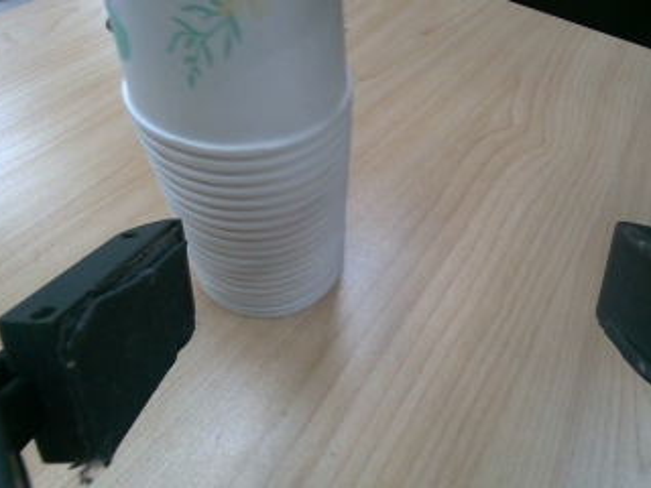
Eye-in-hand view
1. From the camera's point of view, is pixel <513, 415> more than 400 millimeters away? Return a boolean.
false
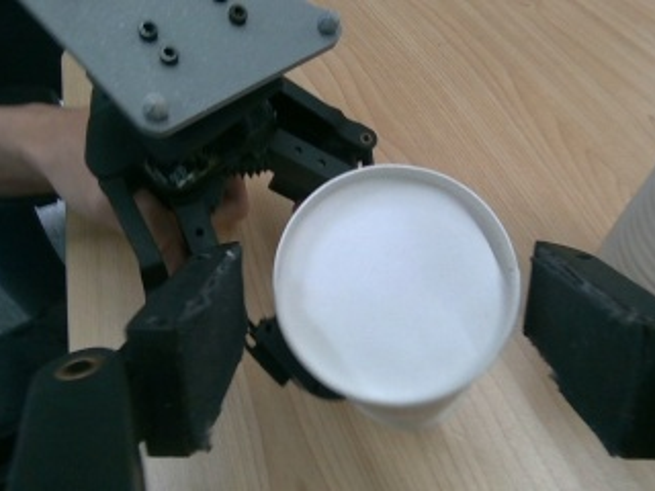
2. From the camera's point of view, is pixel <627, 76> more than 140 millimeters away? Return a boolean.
true
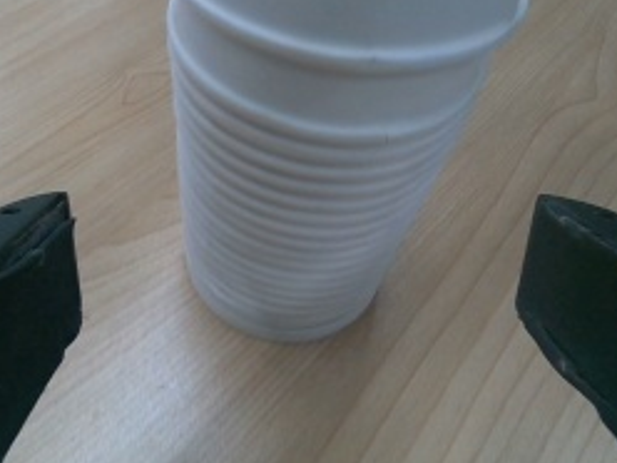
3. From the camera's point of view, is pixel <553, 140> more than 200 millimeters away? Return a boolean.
true
